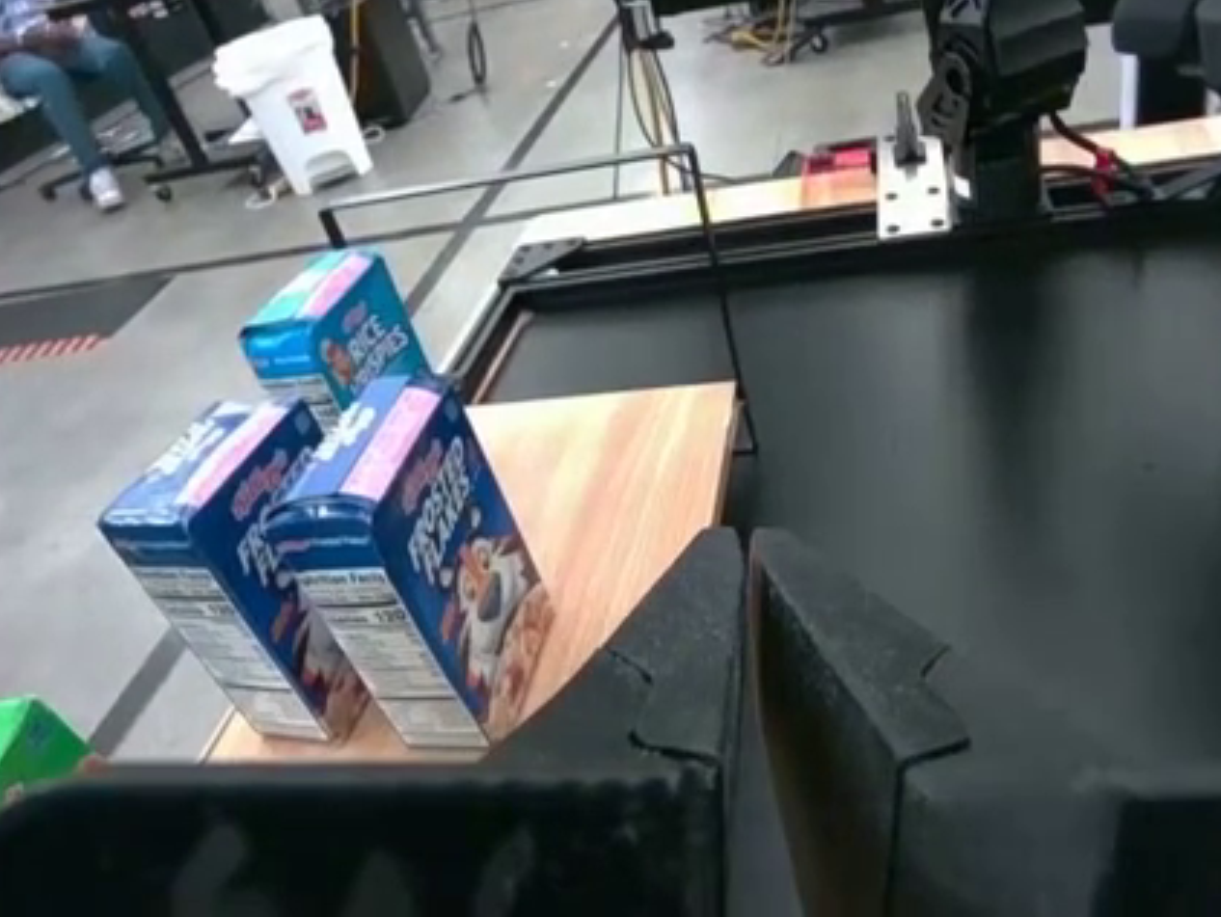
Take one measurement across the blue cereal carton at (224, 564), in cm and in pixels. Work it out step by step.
Actual span ≈ 12.2 cm
Endpoints: (199, 419), (253, 723)
Span in pixels = √((253 − 199)² + (723 − 419)²) = 309 px
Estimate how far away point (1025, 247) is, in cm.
62.4
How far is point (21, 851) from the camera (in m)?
0.036
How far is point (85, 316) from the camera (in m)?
3.233
